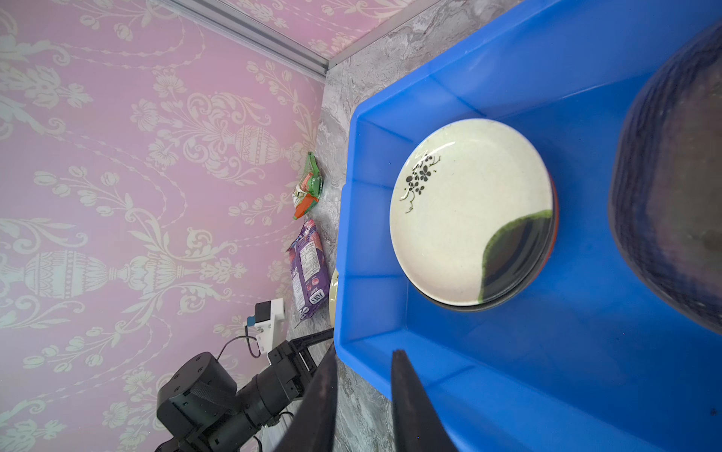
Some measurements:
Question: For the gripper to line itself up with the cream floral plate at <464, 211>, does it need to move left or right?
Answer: Right

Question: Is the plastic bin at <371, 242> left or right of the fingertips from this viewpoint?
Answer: Right

